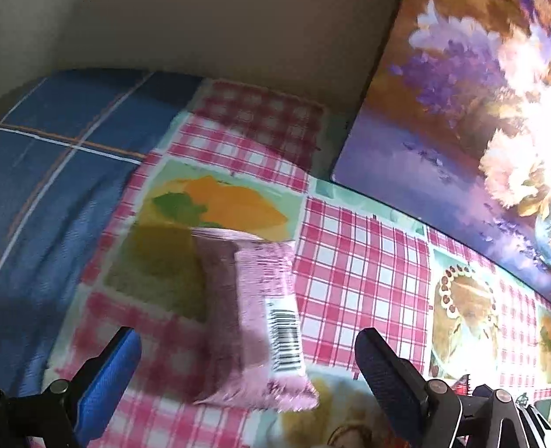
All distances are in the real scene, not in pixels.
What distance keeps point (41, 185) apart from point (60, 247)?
0.070 meters

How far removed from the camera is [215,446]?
0.345ft

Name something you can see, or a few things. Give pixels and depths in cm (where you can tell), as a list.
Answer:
- beige wall [159,19]
- pink snack pack [252,317]: 11.3 cm
- blue plaid cloth [27,198]: 14.8 cm
- checked tablecloth [357,269]: 18.5 cm

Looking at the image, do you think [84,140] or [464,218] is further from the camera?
[464,218]

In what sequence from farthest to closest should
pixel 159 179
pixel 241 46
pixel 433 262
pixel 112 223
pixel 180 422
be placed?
pixel 241 46 > pixel 433 262 > pixel 159 179 > pixel 112 223 > pixel 180 422

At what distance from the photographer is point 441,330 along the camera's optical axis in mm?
176

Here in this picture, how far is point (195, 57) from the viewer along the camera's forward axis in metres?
0.283

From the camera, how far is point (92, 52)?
27.2 cm

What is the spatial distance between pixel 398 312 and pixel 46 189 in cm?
28.9

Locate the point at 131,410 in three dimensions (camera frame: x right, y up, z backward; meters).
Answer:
(-0.076, -0.099, -0.103)

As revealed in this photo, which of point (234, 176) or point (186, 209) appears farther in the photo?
point (234, 176)

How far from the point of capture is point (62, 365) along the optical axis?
0.336 feet

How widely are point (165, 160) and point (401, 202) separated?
20.9 centimetres

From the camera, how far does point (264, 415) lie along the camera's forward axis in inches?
4.76

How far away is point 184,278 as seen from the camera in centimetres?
15.2

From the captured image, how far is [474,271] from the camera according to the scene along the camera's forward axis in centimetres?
22.0

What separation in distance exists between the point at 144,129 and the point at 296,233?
160 millimetres

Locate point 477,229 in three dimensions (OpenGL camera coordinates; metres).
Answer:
(0.212, 0.002, -0.224)
